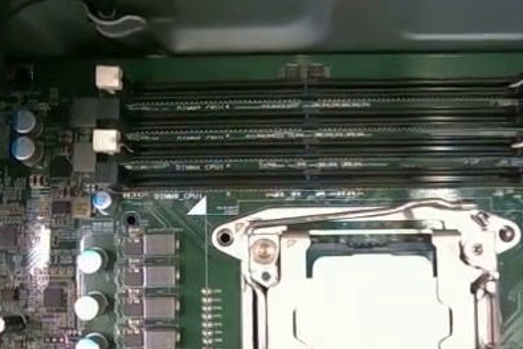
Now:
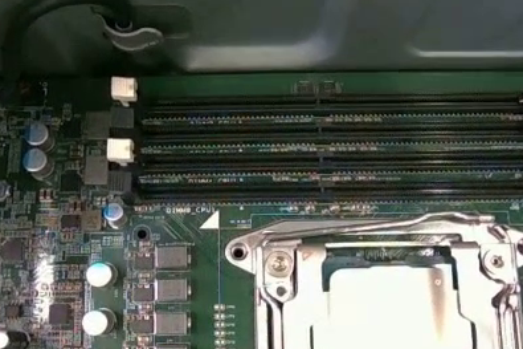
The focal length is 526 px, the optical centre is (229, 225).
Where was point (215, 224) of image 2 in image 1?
[202, 211]
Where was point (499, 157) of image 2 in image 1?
[486, 143]
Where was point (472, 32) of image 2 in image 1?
[463, 17]
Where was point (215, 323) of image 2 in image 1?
[202, 306]
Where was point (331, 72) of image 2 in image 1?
[321, 54]
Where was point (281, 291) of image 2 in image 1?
[266, 276]
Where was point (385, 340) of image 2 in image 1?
[365, 325]
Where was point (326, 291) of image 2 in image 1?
[309, 277]
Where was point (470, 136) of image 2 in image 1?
[458, 122]
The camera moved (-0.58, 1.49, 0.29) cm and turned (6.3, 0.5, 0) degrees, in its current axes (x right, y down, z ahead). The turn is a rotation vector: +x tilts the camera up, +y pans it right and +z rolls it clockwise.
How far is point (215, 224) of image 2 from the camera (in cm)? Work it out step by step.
Same point in image 1: (202, 211)
Lens distortion: small
With the camera's turn undone = (202, 211) rotated by (-6.3, -0.5, 0) degrees = (197, 269)
Shift in y = 269 - 224 = 45 px
Pixels from centre = 269 - 225 = 44 px
Depth = (focal length * move down - pixels from centre * move ahead) / shift = (526 * 1.49 - 44 * 0.29) / 45 = (783.74 - 12.76) / 45 = 770.98 / 45 = 17.1 cm
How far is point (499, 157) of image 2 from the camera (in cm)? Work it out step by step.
Same point in image 1: (486, 143)
Lens distortion: small
With the camera's turn undone = (486, 143) rotated by (-6.3, -0.5, 0) degrees = (478, 202)
Shift in y = 202 - 157 = 45 px
Pixels from centre = 202 - 225 = -23 px
Depth = (focal length * move down - pixels from centre * move ahead) / shift = (526 * 1.49 - (-23) * 0.29) / 45 = (783.74 - (-6.67)) / 45 = 790.41 / 45 = 17.6 cm
